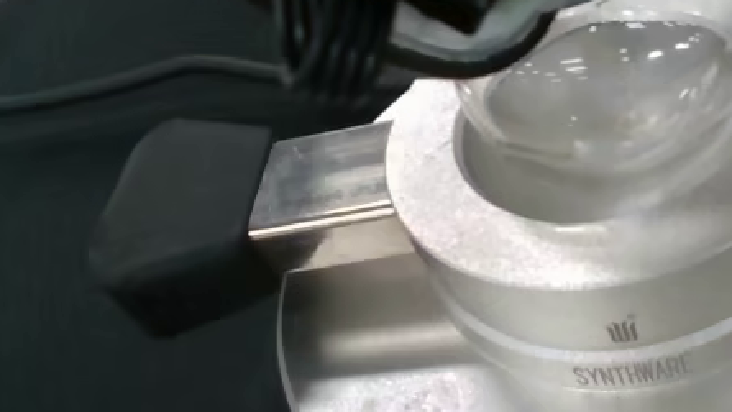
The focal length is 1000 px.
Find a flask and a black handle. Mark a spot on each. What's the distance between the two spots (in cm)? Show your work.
Flask: pixel (616, 63), depth ≈ 15.4 cm
Black handle: pixel (181, 220), depth ≈ 18.3 cm
Gap across the image ≈ 7.9 cm
Depth gap = 18.3 − 15.4 = 2.9 cm
Distance = √(gap across the image² + depth gap²) = √(7.9² + 2.9²) = 8.4 cm
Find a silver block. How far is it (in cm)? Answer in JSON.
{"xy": [640, 325], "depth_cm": 15.3}
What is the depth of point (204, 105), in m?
0.410
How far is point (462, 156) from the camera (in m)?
0.172
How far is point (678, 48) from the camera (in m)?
0.152
